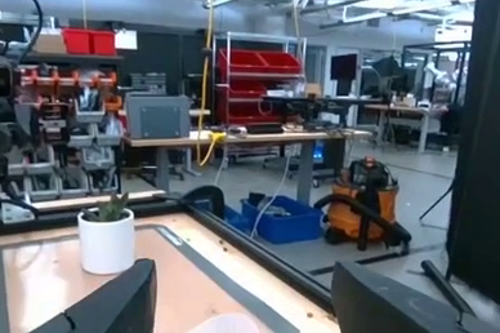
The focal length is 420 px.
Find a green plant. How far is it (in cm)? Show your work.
Location: (110, 213)
Endpoints: (82, 214), (125, 206)
Apparent size = sqrt((125 - 82)**2 + (214 - 206)**2) = 44 px
Real size ~ 6.0 cm
Depth = focal length * real size / apparent size = 420 * 6.0 / 44 = 57.3 cm
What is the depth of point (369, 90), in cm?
580.8
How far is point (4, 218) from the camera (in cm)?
70.3
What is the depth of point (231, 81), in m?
4.808
